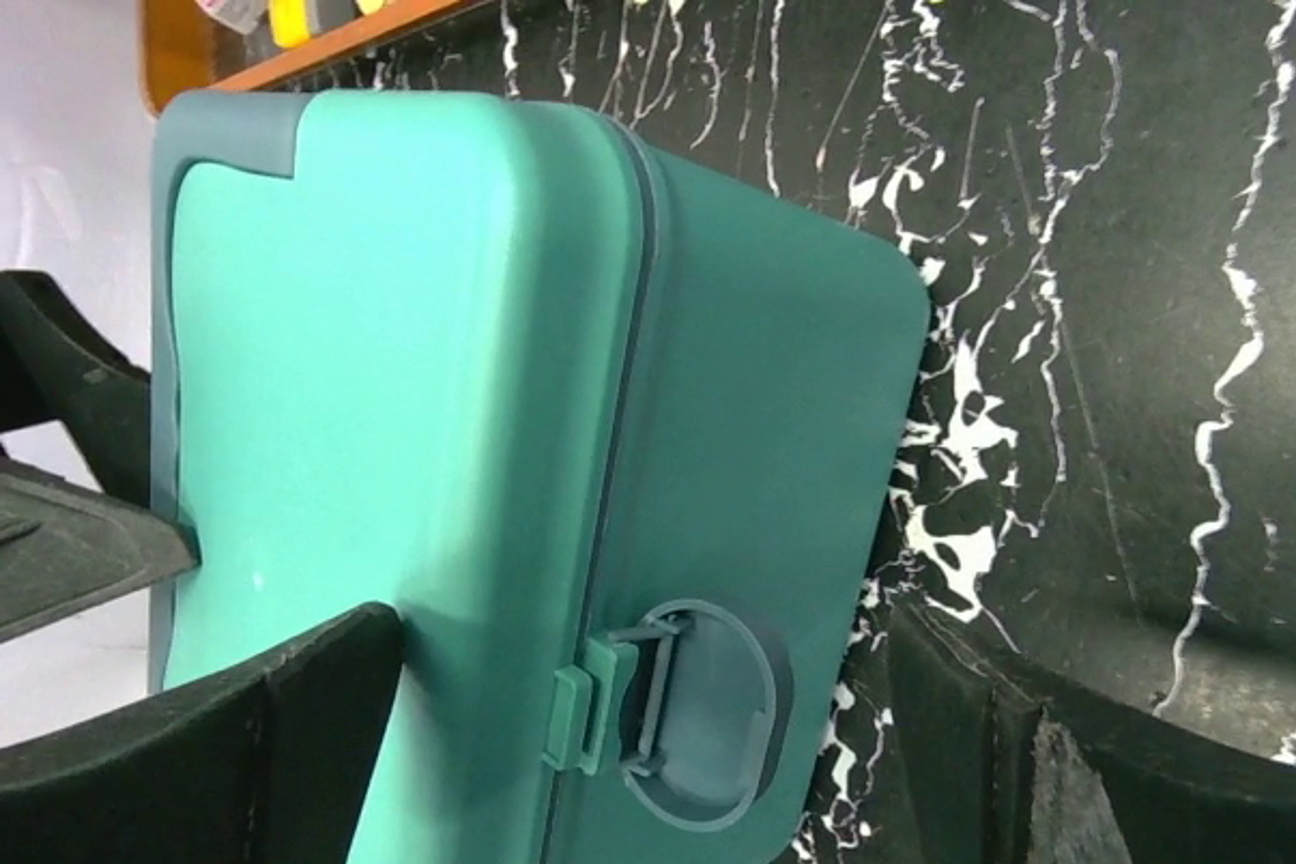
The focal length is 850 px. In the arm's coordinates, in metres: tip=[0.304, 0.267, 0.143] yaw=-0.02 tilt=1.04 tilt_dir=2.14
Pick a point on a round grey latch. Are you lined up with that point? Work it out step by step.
Round grey latch: at (710, 736)
Where the gripper would land if lowered vertically: (711, 605)
Gap right in the picture ≈ -0.003 m
Gap up in the picture ≈ -0.027 m
Picture right, in the arm's axes = (cos(yaw), sin(yaw)) = (cos(-0.02), sin(-0.02)) = (1.000, -0.020)
Picture up, in the arm's axes = (-sin(yaw), cos(yaw)) = (0.020, 1.000)
Move = gap right × picture right + gap up × picture up = -0.003 × (1.000, -0.020) + (-0.027) × (0.020, 1.000) = (-0.004, -0.027) m
Target = tip + move = (0.304, 0.267) + (-0.004, -0.027) = (0.300, 0.240) m
Length of the move = √((-0.004)² + (-0.027)²) = 0.027 m
Lined up (within 0.02 m)? 0.027 ≥ 0.02, so no
